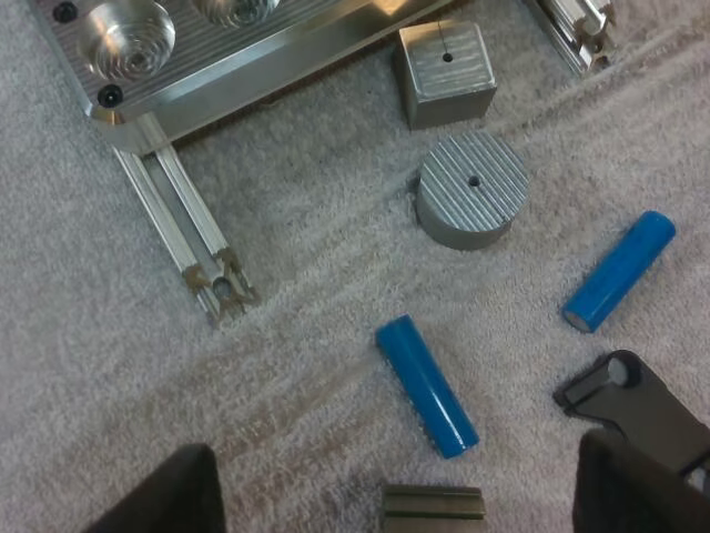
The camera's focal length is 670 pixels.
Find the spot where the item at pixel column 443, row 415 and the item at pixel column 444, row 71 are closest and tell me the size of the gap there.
9.7 cm

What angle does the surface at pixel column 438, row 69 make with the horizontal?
1 degree

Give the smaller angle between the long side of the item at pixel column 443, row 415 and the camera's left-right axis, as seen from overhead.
62 degrees

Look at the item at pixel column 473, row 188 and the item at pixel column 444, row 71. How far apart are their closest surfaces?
1.8 cm

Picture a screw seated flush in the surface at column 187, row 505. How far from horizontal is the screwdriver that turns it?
6 degrees

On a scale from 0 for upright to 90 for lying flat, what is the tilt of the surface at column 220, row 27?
83 degrees

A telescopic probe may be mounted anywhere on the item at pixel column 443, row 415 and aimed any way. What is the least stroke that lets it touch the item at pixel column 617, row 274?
6.4 cm

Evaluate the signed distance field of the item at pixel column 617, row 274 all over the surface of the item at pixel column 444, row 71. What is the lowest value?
8.9 cm

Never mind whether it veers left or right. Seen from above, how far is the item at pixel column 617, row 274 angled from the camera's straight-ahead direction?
41 degrees

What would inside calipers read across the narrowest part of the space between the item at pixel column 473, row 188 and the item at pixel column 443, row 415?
4.0 cm

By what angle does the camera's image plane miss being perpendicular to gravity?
15 degrees

